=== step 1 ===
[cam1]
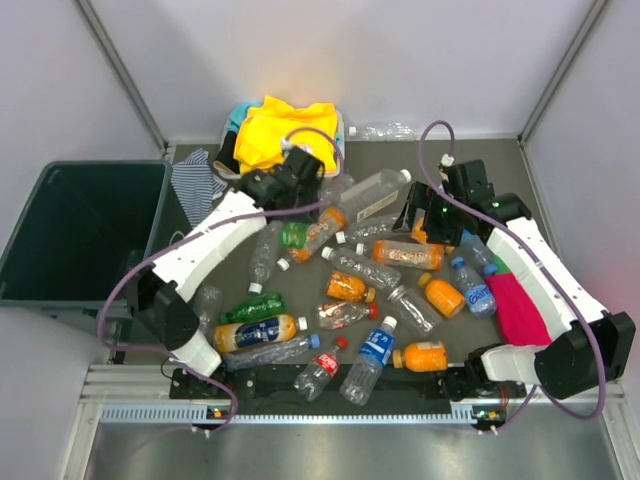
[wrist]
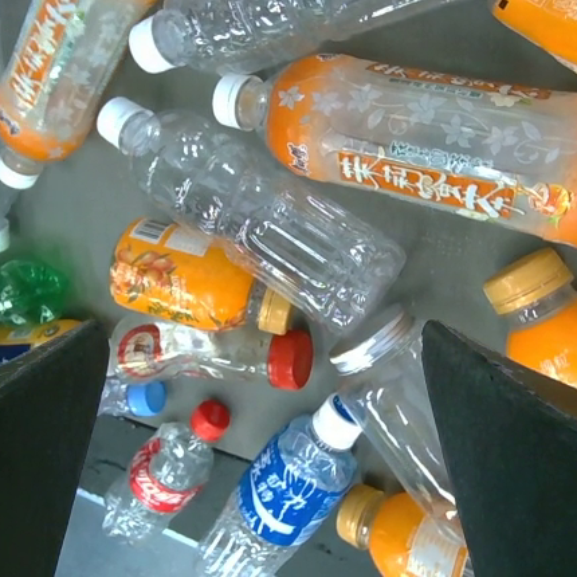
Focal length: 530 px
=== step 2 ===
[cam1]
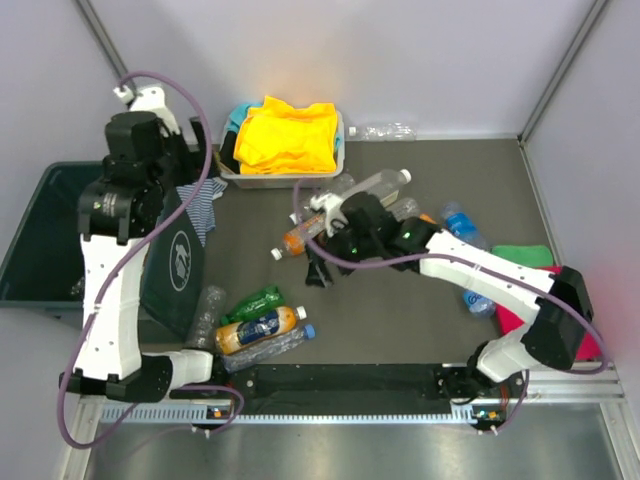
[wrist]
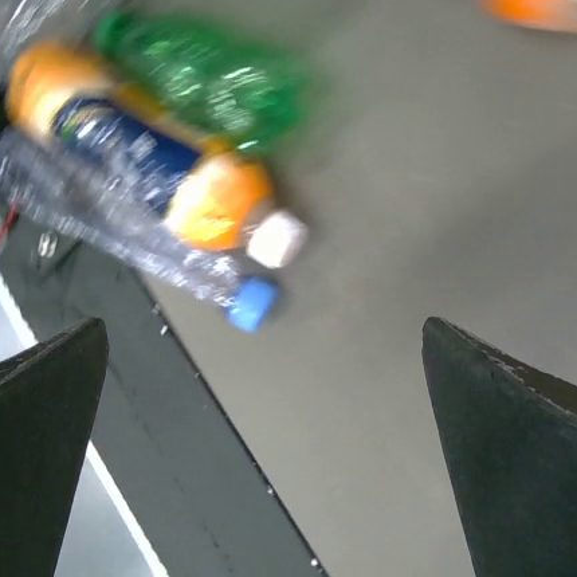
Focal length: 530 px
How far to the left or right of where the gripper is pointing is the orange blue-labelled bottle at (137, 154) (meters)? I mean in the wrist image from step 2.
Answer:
0.078 to the left
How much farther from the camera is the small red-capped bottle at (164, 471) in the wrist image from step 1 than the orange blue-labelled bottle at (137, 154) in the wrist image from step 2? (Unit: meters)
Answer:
0.113
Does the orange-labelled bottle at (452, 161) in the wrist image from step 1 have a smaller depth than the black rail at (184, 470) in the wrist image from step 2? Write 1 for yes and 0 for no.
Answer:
1
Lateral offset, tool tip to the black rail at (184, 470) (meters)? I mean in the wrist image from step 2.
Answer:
0.064 to the left
